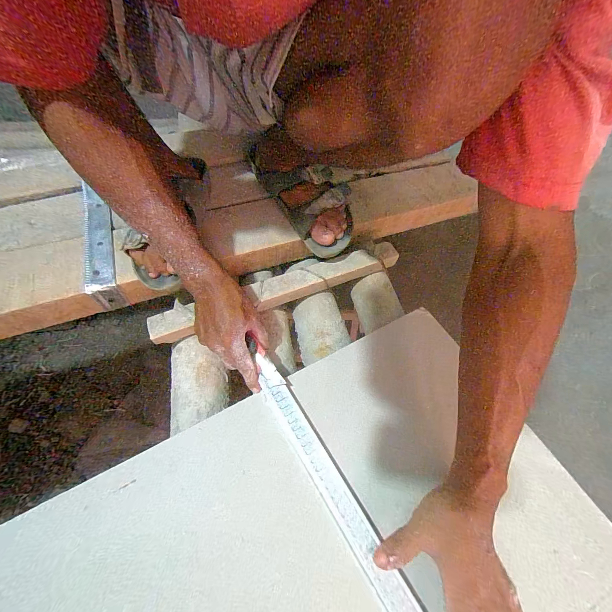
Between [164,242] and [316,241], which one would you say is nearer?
[164,242]

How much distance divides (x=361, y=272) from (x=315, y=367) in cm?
19.4

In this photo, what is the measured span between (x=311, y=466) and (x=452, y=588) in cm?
16.2

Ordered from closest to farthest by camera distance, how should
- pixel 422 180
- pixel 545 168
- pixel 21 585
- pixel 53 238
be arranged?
pixel 545 168 → pixel 21 585 → pixel 53 238 → pixel 422 180

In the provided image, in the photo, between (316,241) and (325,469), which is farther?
(316,241)

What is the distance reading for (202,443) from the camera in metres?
0.35

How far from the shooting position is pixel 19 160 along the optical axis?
1.722 feet

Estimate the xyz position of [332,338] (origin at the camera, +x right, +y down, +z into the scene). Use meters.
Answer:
(0.040, 0.050, 0.438)

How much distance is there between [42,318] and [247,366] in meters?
0.30

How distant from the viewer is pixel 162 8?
0.32m

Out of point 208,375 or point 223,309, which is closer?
point 223,309

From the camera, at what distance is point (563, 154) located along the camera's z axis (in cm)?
20.3

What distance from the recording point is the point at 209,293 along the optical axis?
0.35m

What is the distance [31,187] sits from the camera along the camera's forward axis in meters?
0.50

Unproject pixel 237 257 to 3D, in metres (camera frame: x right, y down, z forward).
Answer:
(-0.109, -0.076, 0.454)

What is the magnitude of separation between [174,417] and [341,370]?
0.759ft

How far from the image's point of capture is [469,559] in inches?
10.42

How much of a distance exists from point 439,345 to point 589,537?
0.841 ft

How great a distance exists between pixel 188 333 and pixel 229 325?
0.10 meters

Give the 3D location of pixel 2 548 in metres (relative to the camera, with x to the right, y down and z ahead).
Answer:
(-0.306, 0.245, 0.288)

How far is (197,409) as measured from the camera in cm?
37.2

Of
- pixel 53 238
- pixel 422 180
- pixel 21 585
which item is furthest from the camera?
pixel 422 180

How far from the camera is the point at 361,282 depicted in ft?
1.67
